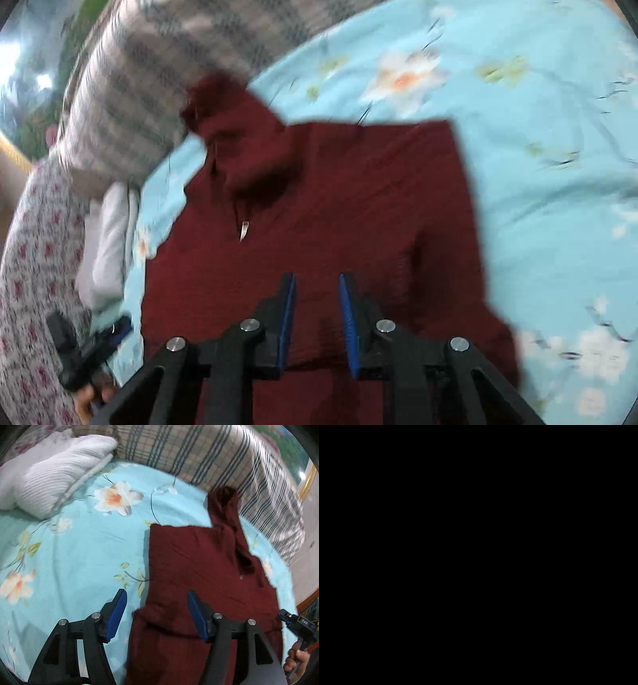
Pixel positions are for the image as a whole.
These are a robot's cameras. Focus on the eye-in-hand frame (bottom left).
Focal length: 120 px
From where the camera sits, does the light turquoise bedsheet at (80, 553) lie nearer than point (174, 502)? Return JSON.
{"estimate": true}
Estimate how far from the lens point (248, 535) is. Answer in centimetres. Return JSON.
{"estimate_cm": 37.9}
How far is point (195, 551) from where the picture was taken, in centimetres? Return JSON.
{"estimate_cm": 21.1}
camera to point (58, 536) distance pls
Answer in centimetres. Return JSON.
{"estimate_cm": 13.9}
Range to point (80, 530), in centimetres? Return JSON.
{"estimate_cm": 16.1}
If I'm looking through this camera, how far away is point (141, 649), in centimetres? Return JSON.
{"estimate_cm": 11.2}
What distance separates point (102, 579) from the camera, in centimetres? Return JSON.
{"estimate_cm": 14.2}
